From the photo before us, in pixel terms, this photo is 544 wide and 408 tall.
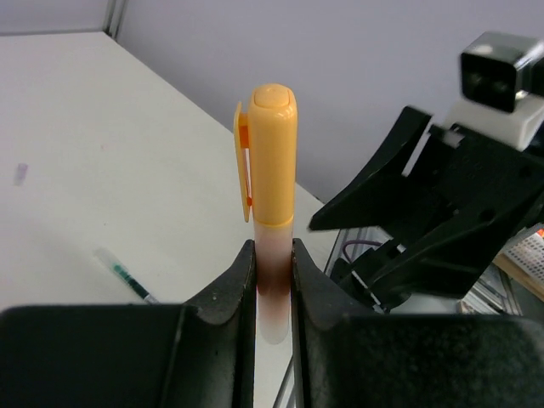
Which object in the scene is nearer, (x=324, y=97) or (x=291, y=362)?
(x=291, y=362)

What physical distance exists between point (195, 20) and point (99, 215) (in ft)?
1.709

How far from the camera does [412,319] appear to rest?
0.034 meters

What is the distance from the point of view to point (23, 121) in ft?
1.573

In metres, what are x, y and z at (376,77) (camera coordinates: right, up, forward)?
(0.200, 0.257, 0.667)

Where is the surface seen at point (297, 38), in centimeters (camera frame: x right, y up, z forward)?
(4.2, 34.4, 68.3)

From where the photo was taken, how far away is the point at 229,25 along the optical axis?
0.717m

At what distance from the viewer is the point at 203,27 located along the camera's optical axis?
738 millimetres

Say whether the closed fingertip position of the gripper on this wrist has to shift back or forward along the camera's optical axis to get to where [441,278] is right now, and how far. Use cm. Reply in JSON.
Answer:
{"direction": "forward", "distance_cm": 6.4}

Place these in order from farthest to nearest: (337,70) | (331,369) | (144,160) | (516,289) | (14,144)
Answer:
(516,289) > (337,70) > (144,160) > (14,144) > (331,369)

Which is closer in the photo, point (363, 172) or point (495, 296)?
point (363, 172)

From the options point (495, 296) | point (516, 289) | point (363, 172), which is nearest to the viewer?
point (363, 172)

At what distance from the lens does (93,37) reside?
723 millimetres

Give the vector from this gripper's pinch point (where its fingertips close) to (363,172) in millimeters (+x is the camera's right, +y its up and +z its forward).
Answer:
(66, 44, 98)

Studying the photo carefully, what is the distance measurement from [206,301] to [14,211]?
42.4 centimetres

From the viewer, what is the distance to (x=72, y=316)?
35mm

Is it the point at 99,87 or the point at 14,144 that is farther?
the point at 99,87

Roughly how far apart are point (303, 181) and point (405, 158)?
1.920 feet

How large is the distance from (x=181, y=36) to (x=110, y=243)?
0.557m

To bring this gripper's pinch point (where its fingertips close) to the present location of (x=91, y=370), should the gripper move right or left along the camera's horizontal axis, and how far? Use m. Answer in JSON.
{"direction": "left", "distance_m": 0.016}

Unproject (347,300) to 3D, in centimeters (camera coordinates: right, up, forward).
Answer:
(1.7, -2.3, 8.2)

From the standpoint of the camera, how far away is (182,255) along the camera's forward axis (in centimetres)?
47.3

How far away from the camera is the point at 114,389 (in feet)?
0.099

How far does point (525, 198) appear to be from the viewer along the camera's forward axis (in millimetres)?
184

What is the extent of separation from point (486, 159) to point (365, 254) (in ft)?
0.959

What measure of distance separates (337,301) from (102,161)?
0.520 m

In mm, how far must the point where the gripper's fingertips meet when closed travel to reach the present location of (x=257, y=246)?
26
